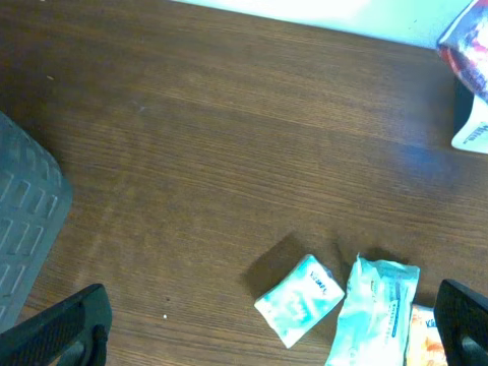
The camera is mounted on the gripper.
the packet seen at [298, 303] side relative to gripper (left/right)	right
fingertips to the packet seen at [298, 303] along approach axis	6.4in
